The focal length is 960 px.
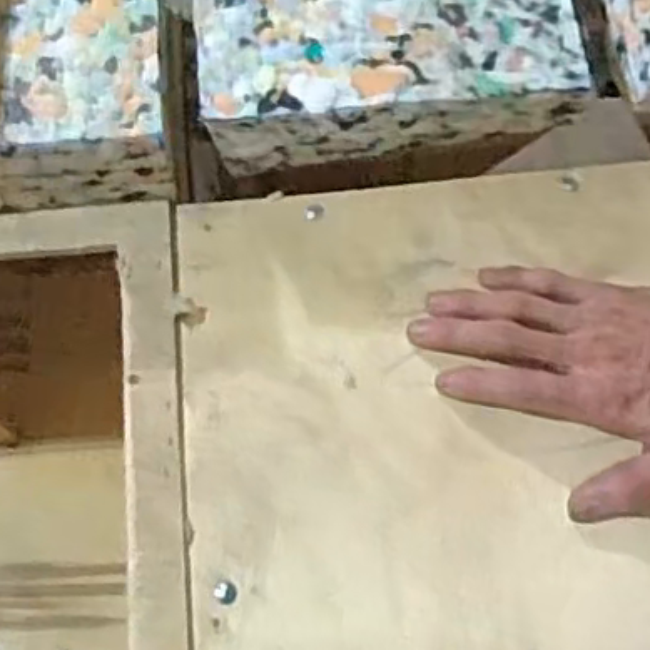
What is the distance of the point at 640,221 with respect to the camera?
0.584 m

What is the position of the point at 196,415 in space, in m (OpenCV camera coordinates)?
(-0.072, 0.049, 0.544)

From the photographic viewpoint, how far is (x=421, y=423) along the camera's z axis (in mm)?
545

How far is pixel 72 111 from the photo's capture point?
20.44 inches

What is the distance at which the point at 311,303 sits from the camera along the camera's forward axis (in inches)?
22.50

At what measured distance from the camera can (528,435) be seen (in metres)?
0.541

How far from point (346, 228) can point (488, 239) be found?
8.5cm

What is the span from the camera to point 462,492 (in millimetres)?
535

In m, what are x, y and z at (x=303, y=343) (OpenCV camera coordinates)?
(-0.013, 0.009, 0.562)

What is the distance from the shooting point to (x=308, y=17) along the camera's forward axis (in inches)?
21.67

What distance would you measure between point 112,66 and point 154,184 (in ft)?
0.244

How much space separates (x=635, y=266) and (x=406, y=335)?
0.139 m

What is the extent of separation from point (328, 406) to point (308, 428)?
0.017 meters

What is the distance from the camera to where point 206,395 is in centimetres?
54.8

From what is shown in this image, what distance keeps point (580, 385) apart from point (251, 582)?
0.200m

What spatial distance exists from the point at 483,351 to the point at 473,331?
1.2cm

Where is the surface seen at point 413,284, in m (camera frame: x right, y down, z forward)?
(0.052, -0.025, 0.574)

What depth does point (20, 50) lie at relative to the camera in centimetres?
53.7
